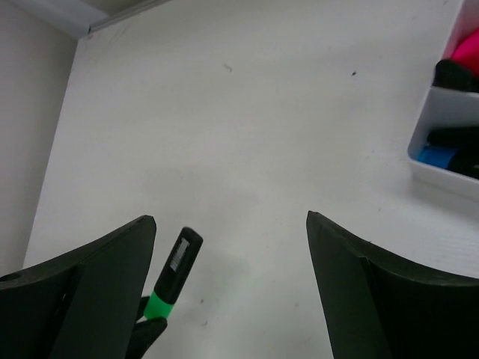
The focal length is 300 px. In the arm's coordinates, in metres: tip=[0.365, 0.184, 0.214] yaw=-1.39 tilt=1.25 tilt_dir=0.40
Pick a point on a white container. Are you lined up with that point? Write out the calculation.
White container: pixel (446, 108)
Going straight down, the gripper lands at: (338, 246)
Error right in the picture ≈ 0.108 m
Error up in the picture ≈ 0.083 m
Picture right, in the arm's axes = (cos(yaw), sin(yaw)) = (cos(-1.39), sin(-1.39)) = (0.180, -0.984)
Picture up, in the arm's axes = (-sin(yaw), cos(yaw)) = (0.984, 0.180)
Move = error right * picture right + error up * picture up = 0.108 * (0.180, -0.984) + 0.083 * (0.984, 0.180) = (0.101, -0.091) m
Target = tip + move = (0.365, 0.184) + (0.101, -0.091) = (0.466, 0.093) m
Distance to move = sqrt(0.101^2 + (-0.091)^2) = 0.136 m
Lined up (within 0.02 m)? 0.136 >= 0.02, so no
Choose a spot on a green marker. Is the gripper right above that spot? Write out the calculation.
Green marker: pixel (180, 261)
Going straight down, the gripper lands at: (338, 246)
Error right in the picture ≈ -0.109 m
Error up in the picture ≈ -0.015 m
Picture right, in the arm's axes = (cos(yaw), sin(yaw)) = (cos(-1.39), sin(-1.39)) = (0.180, -0.984)
Picture up, in the arm's axes = (-sin(yaw), cos(yaw)) = (0.984, 0.180)
Move = error right * picture right + error up * picture up = -0.109 * (0.180, -0.984) + (-0.015) * (0.984, 0.180) = (-0.034, 0.105) m
Target = tip + move = (0.365, 0.184) + (-0.034, 0.105) = (0.331, 0.289) m
Distance to move = sqrt((-0.034)^2 + 0.105^2) = 0.110 m
Lined up (within 0.02 m)? 0.110 >= 0.02, so no
